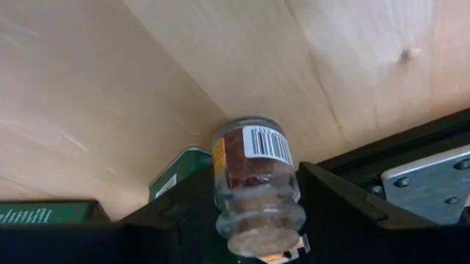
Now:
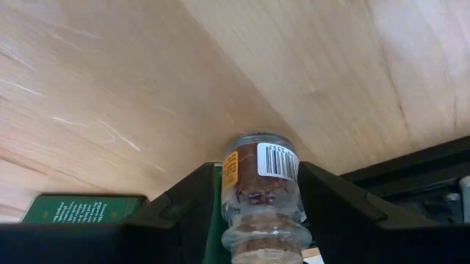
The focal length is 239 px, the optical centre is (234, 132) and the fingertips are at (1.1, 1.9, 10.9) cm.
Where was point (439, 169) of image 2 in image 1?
[367, 165]
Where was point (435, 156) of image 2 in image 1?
[364, 154]
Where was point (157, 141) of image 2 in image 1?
[106, 143]
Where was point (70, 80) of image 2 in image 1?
[9, 77]
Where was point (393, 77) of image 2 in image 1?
[324, 84]
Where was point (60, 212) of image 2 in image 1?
out of view
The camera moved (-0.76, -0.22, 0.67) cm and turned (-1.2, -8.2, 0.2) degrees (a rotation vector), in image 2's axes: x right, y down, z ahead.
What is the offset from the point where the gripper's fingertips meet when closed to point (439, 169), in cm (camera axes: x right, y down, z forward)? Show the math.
In image 1: (367, 165)
Lens distortion: small
Without the rotation = (367, 165) rotated by (1.2, 8.2, -0.2) degrees = (416, 162)
Parallax in x = 416 - 439 = -23 px
Pixels from centre = 416 - 234 = 182 px
Depth = (focal length * move right - pixels from centre * move ahead) / parallax = (239 * (-0.76) - 182 * 0.67) / (-23) = (-181.64 - 121.94) / (-23) = -303.58 / (-23) = 13.2 cm
Right of the camera ≈ 11.5 cm
Down from the camera ≈ 2.1 cm
From the fingertips = (right, down, depth) - fingertips = (11.5, 2.1, 13.2) - (1.1, 1.9, 10.9) = (10.4, 0.2, 2.3) cm
Would the fingertips close on that exact spot? no
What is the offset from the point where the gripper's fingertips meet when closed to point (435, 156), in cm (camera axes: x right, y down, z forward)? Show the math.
In image 1: (364, 154)
Lens distortion: small
Without the rotation = (364, 154) rotated by (1.2, 8.2, -0.2) degrees = (412, 150)
Parallax in x = 412 - 435 = -23 px
Pixels from centre = 412 - 234 = 178 px
Depth = (focal length * move right - pixels from centre * move ahead) / parallax = (239 * (-0.76) - 178 * 0.67) / (-23) = (-181.64 - 119.26) / (-23) = -300.9 / (-23) = 13.1 cm
Right of the camera ≈ 11.2 cm
Down from the camera ≈ 1.4 cm
From the fingertips = (right, down, depth) - fingertips = (11.2, 1.4, 13.1) - (1.1, 1.9, 10.9) = (10.1, -0.5, 2.2) cm
Would the fingertips close on that exact spot? no
